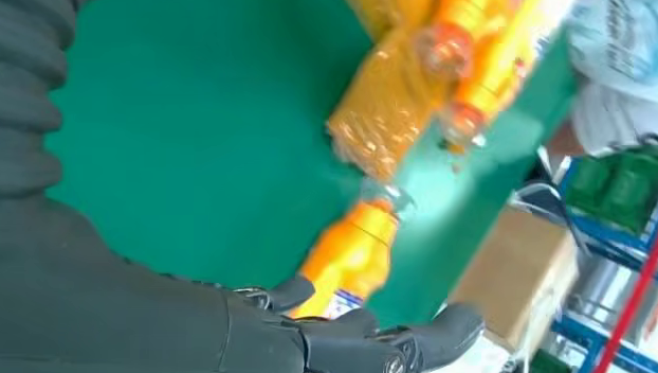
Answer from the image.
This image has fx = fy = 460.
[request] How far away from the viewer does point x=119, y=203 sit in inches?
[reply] 12.8 inches
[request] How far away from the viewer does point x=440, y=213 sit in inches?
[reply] 24.7 inches
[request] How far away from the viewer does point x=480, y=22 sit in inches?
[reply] 16.8 inches
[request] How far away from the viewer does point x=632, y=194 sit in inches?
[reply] 85.9 inches
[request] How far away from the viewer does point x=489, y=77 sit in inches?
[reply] 19.2 inches
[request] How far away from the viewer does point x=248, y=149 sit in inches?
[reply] 15.0 inches
